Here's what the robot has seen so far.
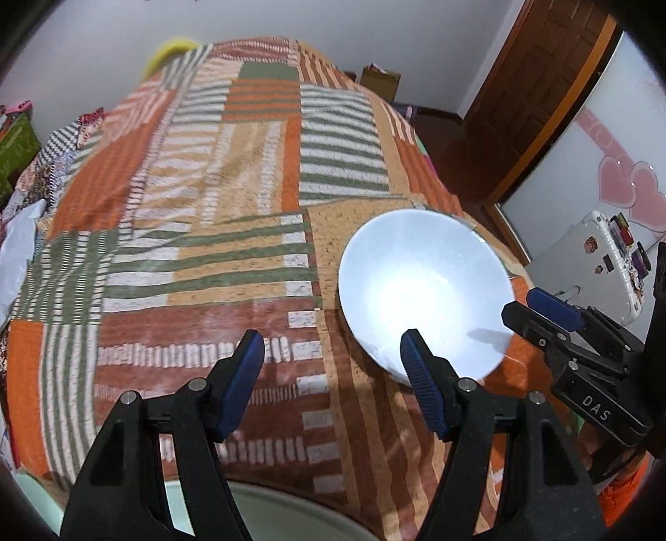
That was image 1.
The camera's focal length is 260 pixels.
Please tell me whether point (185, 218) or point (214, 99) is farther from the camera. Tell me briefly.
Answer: Point (214, 99) is more distant.
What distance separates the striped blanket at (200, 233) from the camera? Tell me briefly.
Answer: The camera is 0.217 metres from the striped blanket at (200, 233).
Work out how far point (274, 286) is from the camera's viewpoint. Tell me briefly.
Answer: I'd estimate 0.190 metres.
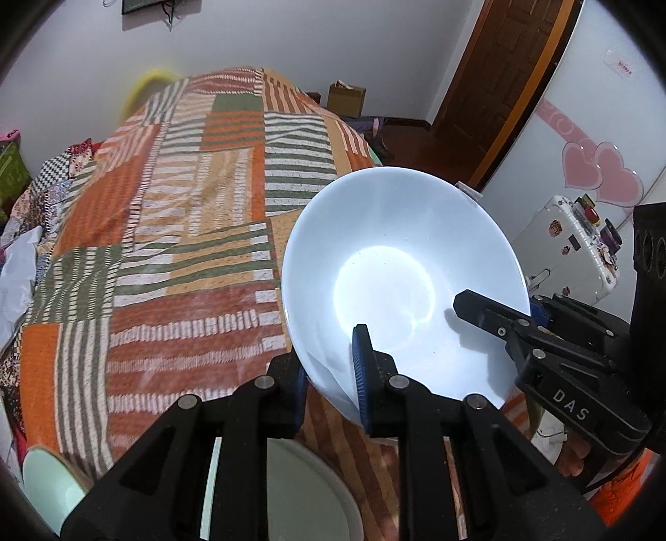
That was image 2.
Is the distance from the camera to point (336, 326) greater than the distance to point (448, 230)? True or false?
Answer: False.
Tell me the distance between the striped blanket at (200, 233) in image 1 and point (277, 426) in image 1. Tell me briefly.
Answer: Approximately 0.181 metres.
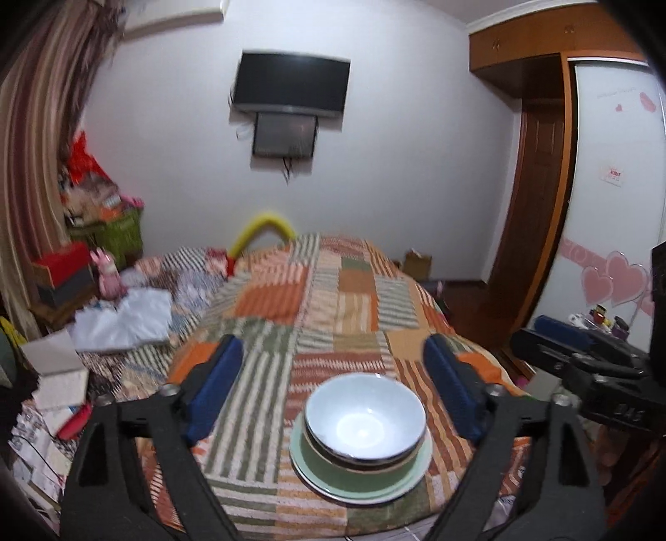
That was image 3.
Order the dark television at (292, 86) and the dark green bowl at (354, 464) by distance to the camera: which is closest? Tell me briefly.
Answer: The closer one is the dark green bowl.
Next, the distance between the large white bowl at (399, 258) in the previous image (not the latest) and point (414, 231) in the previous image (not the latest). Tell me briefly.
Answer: approx 0.020 metres
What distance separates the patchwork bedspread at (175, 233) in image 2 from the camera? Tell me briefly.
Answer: The depth is 0.292 metres.
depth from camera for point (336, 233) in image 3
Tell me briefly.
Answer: That's 1.856 metres.
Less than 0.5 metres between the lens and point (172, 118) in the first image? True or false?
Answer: True.
